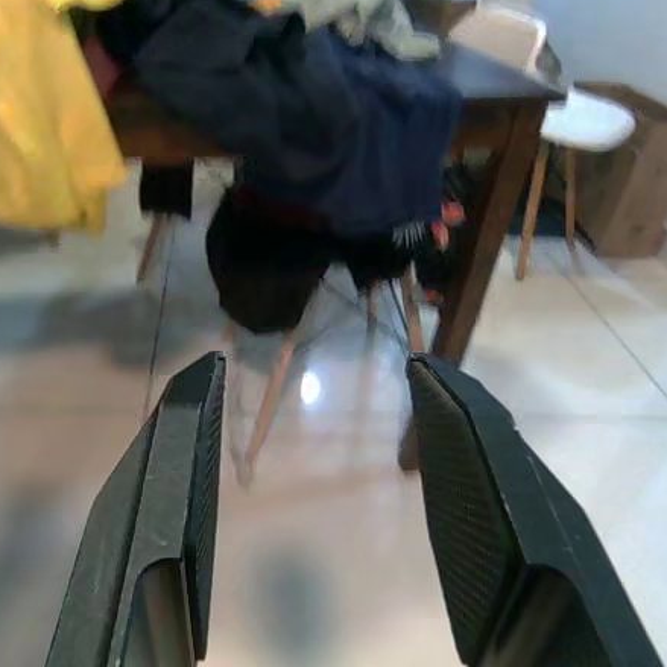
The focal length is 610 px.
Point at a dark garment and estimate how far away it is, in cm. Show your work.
Location: (386, 187)
Edges: (325, 217), (409, 62)
Span in pixels = sqrt((409 - 325)**2 + (217 - 62)**2) = 176 px
Physical span ~ 18.1 cm
Distance from the camera = focal length * physical span / span in pixels = 610 * 18.1 / 176 = 62.7 cm
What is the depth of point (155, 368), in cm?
116.2
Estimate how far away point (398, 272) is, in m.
0.834
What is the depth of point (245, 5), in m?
0.570
